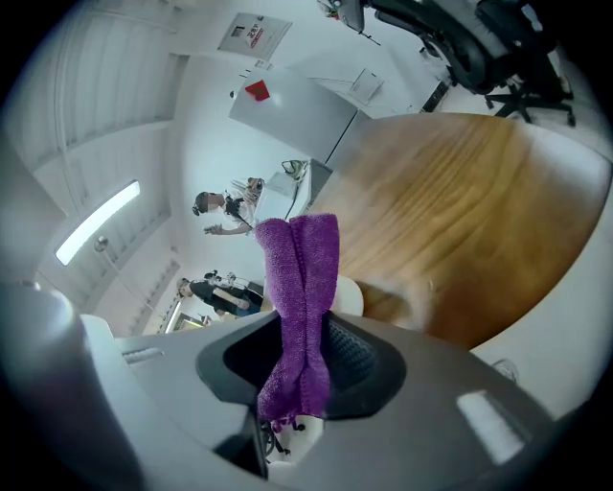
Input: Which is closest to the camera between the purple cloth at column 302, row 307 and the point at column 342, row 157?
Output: The purple cloth at column 302, row 307
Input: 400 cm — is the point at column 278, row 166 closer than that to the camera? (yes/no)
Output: Yes
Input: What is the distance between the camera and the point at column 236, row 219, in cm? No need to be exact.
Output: 130 cm
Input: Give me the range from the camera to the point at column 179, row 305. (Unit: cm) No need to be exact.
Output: 388 cm
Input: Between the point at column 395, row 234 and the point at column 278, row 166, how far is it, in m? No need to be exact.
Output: 1.97 m
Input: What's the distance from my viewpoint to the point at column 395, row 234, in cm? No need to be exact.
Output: 17 cm
